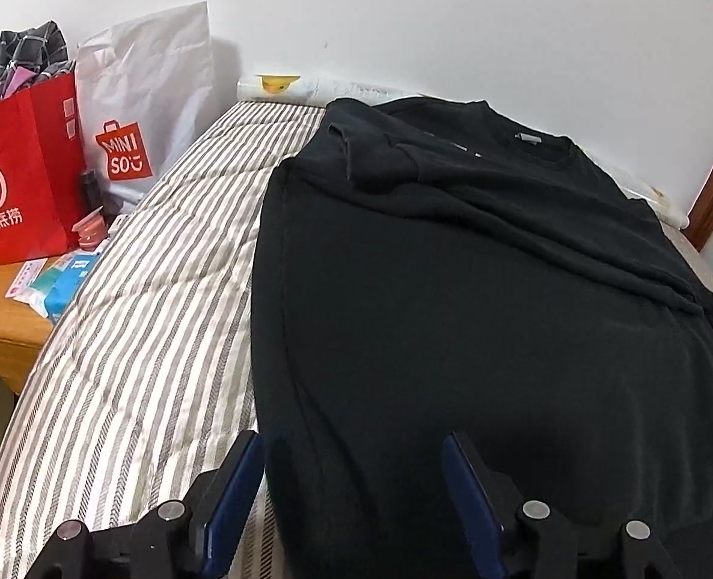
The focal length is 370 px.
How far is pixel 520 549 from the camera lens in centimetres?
5.7

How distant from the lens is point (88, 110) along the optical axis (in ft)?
1.235

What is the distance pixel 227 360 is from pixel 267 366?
2.5 cm

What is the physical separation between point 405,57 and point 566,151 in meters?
0.285

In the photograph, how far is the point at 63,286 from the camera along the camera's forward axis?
319 millimetres

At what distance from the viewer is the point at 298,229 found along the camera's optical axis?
0.237 metres

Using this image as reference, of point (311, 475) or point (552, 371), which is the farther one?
point (552, 371)

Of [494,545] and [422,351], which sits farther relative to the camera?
[422,351]

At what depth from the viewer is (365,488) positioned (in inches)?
4.75

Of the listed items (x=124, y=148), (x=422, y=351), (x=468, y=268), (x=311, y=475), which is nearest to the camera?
(x=311, y=475)

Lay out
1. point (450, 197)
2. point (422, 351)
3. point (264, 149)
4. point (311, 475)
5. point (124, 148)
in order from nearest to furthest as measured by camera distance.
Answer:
point (311, 475), point (422, 351), point (450, 197), point (264, 149), point (124, 148)

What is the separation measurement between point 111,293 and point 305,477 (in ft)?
0.516

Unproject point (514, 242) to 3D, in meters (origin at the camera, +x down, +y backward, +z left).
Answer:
(-0.039, -0.266, -0.122)

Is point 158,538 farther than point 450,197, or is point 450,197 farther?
point 450,197

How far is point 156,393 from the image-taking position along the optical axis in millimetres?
143

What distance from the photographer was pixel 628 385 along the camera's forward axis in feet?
0.589

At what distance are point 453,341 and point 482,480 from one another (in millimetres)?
110

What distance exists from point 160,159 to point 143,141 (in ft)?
0.131

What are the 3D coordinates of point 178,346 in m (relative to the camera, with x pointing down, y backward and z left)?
(0.026, -0.165, 0.088)

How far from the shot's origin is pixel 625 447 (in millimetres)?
147

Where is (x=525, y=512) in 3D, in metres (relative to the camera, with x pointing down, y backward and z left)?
(0.048, -0.064, -0.038)

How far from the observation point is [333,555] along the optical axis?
9.8 cm

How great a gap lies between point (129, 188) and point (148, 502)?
1.666ft
